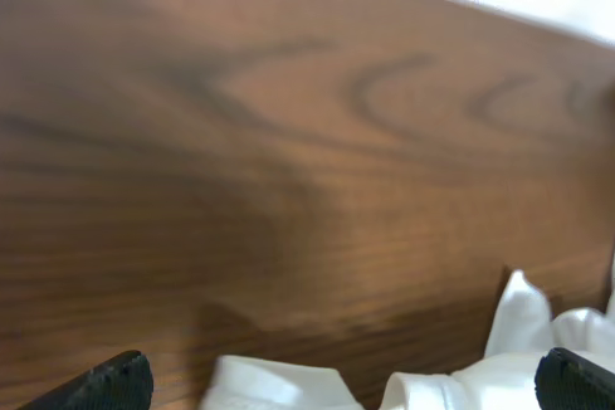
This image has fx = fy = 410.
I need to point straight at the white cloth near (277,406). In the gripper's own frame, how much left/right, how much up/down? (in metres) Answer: Left 0.025 m and down 0.054 m
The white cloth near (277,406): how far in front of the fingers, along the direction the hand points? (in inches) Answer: Roughly 1.4 in
